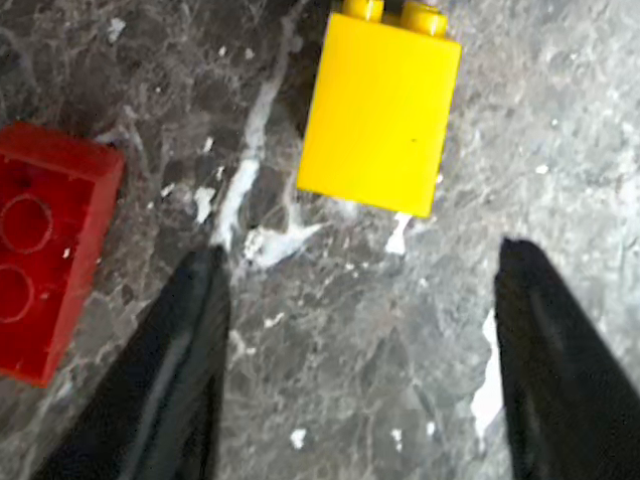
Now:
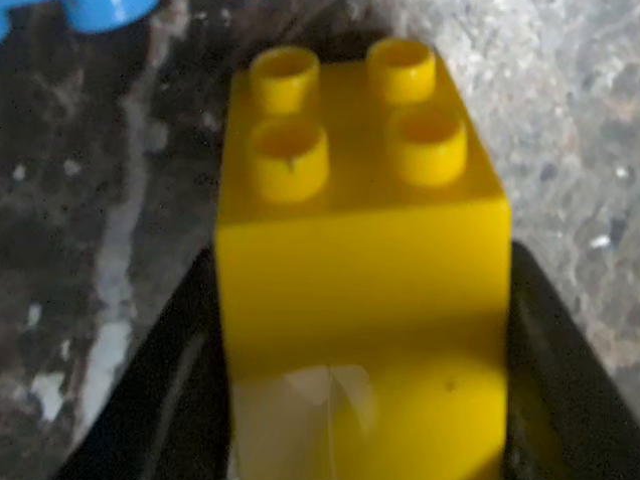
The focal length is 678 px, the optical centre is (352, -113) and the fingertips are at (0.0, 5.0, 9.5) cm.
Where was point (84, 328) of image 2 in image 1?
[232, 160]
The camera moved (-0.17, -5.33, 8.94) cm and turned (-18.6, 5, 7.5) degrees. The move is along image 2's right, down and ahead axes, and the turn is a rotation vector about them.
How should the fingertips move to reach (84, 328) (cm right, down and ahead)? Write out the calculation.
Same point in image 1: (232, 160)
Lens distortion: small
With the camera's turn undone = (232, 160) rotated by (18.6, -5, -7.5) degrees = (202, -55)
Shift in y = -55 - 328 = -383 px
Pixels from centre = -55 - (-113) = 58 px
Depth = (focal length · move down - pixels from centre · move ahead) / shift = (678 · (-5.33) - 58 · 8.94) / (-383) = (-3613.74 - 518.52) / (-383) = -4132.26 / (-383) = 10.8 cm
Right of the camera ≈ -4.3 cm
Down from the camera ≈ 6.6 cm
Offset = (right, down, depth) - fingertips = (-4.3, 6.6, 10.8) - (0.0, 5.0, 9.5) = (-4.3, 1.6, 1.3) cm
If I closed now, would that point be between the fingertips? no
